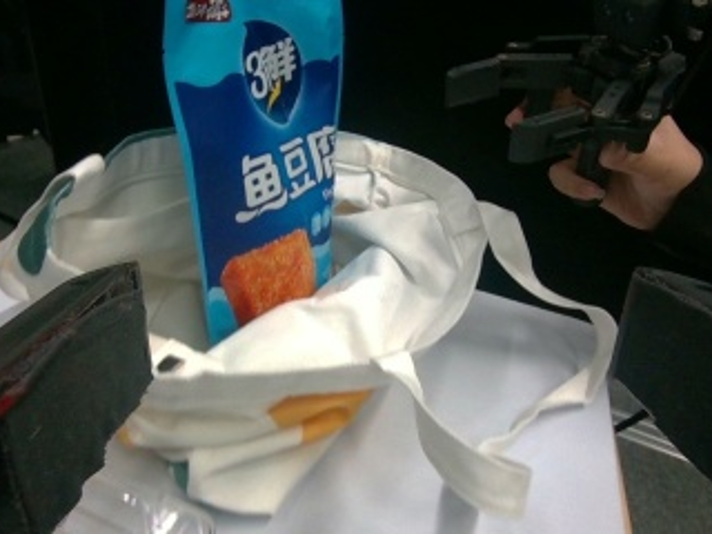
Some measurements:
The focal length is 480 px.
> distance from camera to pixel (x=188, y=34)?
The camera is separated from pixel (x=188, y=34) by 22.9 cm.
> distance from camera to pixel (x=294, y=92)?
The camera is separated from pixel (x=294, y=92) by 32.1 cm.
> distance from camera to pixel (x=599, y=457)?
The camera is separated from pixel (x=599, y=457) by 33.7 cm.
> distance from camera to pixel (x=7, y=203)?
The camera is separated from pixel (x=7, y=203) by 168.2 cm.
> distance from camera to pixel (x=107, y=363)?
The camera is separated from pixel (x=107, y=363) by 7.3 cm.
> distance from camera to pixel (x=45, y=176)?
The camera is separated from pixel (x=45, y=176) by 188.8 cm.
